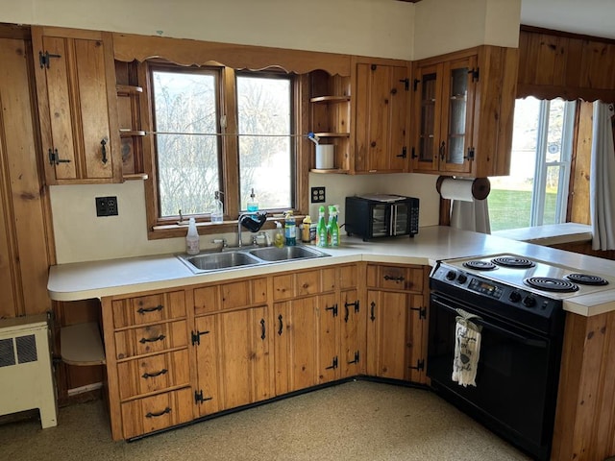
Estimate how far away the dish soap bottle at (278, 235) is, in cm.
312.9
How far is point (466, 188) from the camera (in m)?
3.12
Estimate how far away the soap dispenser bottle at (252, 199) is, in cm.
309.6
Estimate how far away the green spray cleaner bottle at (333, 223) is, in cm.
307.4
